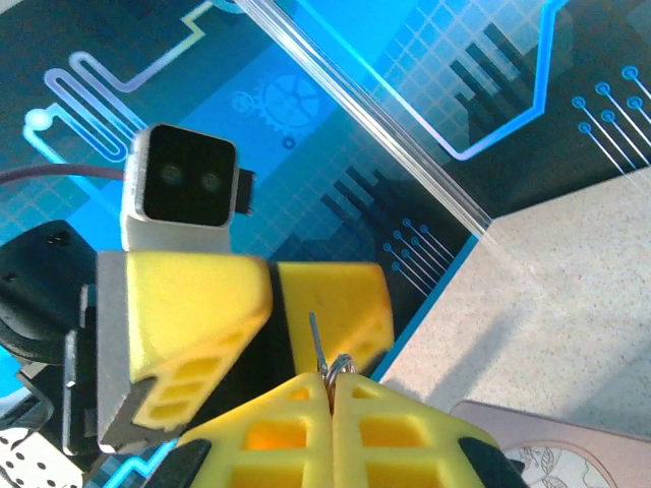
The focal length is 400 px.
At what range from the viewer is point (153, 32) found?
0.780 meters

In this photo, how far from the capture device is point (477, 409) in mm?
333

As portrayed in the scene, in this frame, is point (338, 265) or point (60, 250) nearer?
point (338, 265)

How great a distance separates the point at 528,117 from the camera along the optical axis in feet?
2.119

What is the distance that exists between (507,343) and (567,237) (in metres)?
0.196

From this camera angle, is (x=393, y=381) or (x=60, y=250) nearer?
(x=60, y=250)

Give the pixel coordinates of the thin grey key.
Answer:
[315,341]

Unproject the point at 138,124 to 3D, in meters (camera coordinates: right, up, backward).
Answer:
(-0.356, 0.234, -0.749)

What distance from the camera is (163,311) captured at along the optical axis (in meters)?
0.095

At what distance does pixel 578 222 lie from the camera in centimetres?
58.8

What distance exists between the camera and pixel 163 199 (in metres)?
0.167

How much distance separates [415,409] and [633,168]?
69.3 centimetres

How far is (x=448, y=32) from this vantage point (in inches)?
24.80

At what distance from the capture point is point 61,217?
0.683m

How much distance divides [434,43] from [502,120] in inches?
6.89

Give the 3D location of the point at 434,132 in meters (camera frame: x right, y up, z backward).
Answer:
(0.221, 0.237, -0.813)

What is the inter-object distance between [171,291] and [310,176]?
74.5cm

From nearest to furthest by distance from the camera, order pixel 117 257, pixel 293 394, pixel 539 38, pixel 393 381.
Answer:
pixel 293 394, pixel 117 257, pixel 539 38, pixel 393 381
